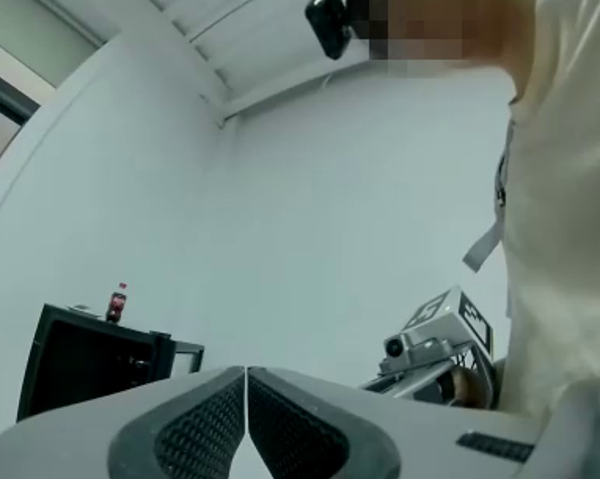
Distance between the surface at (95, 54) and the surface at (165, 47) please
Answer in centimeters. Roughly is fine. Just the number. 56
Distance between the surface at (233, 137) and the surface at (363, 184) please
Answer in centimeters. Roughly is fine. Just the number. 111
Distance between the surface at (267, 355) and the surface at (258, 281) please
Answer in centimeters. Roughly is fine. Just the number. 34
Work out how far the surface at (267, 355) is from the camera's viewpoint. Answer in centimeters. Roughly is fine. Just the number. 89
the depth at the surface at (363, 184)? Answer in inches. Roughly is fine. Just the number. 45
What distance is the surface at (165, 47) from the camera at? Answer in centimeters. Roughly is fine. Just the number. 123
